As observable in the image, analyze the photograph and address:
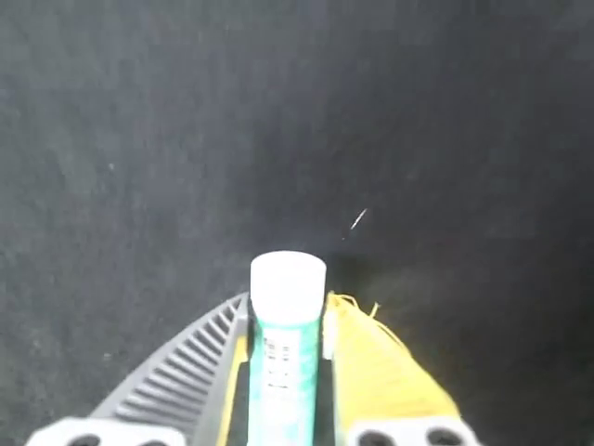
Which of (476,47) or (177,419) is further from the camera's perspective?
(476,47)

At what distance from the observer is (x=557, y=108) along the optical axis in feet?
0.438

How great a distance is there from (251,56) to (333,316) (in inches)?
3.36

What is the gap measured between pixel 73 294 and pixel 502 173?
0.163 metres

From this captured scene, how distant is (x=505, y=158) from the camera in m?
0.139

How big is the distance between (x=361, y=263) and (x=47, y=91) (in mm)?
123

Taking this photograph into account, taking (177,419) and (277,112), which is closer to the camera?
(177,419)

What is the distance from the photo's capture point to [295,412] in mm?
130

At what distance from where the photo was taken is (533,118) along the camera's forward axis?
0.135 m

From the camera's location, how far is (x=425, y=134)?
0.138 m

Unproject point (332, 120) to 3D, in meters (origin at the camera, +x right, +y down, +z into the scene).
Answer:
(0.015, -0.032, 0.139)

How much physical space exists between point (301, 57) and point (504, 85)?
6.4cm

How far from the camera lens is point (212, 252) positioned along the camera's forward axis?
0.514 feet

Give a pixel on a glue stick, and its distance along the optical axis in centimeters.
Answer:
[286, 353], 12.6 centimeters

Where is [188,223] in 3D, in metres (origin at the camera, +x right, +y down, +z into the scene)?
(-0.036, 0.002, 0.154)

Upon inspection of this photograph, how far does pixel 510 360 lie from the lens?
0.534 feet

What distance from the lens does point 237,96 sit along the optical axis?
13.9 cm

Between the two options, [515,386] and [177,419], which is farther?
[515,386]
